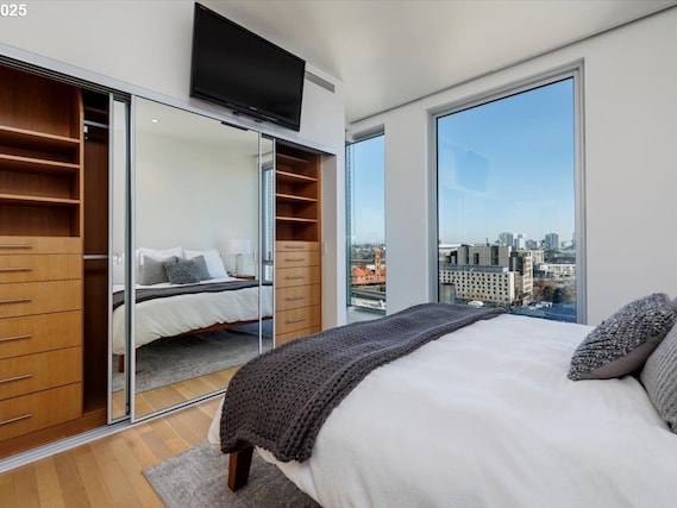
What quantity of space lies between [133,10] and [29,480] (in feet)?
8.23

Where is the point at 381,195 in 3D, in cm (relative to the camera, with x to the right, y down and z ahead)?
(53, -72, 413)

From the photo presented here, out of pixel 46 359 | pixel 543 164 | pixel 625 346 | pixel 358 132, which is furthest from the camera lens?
pixel 358 132

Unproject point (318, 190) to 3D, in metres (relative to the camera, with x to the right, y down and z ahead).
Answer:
(-0.20, -0.66, 3.55)

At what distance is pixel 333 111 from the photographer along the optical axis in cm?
342

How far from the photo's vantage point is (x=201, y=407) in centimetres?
232

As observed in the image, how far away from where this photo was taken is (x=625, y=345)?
3.47 ft

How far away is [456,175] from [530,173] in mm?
726

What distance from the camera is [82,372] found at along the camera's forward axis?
1.96m

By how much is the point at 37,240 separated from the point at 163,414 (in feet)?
4.08

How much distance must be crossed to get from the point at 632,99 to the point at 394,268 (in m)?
2.48

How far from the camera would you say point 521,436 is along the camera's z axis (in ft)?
2.60

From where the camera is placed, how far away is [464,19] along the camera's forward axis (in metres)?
2.43

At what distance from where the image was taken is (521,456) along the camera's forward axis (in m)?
0.75

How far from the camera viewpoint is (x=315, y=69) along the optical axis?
10.4 ft

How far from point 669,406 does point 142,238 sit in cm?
249

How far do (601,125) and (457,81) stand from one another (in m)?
1.36

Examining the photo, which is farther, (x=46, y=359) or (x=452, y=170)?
(x=452, y=170)

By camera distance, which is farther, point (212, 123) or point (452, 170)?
point (452, 170)

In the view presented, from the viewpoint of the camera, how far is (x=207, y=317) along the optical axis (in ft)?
8.53

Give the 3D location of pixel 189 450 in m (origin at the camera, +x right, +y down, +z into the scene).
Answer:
(-0.77, 1.02, 1.80)

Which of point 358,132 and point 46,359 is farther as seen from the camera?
point 358,132

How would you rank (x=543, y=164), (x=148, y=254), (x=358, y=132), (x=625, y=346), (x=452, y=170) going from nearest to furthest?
(x=625, y=346)
(x=148, y=254)
(x=543, y=164)
(x=452, y=170)
(x=358, y=132)
